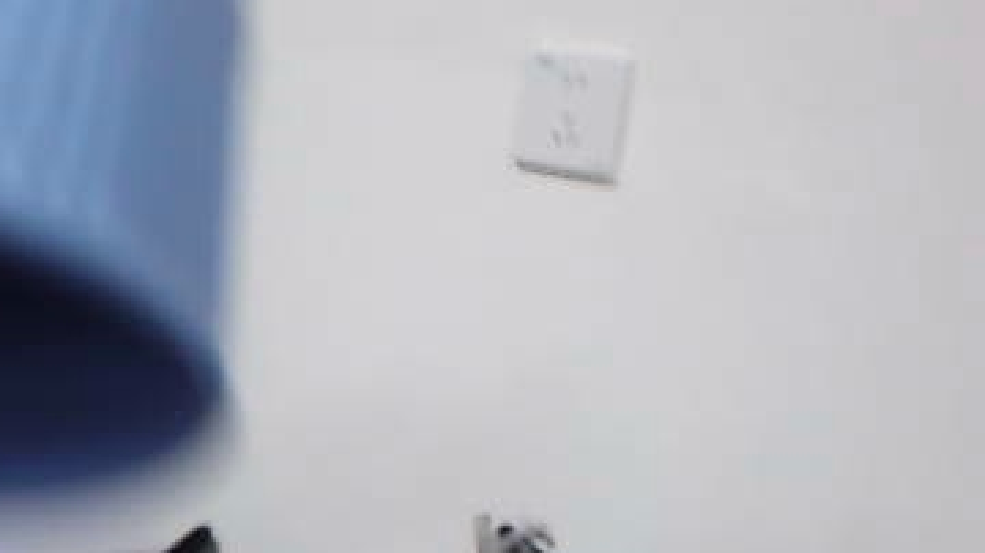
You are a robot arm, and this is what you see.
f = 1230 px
<question>For my lab report, what is the width of the socket at x=573, y=113 (cm)? Reply in plain English.</question>
<answer>Just about 8.4 cm.</answer>
<question>What's the camera's distance to the socket at x=573, y=113 (cm)? Reply in plain English.</question>
<answer>It's roughly 89.4 cm from the lens.</answer>
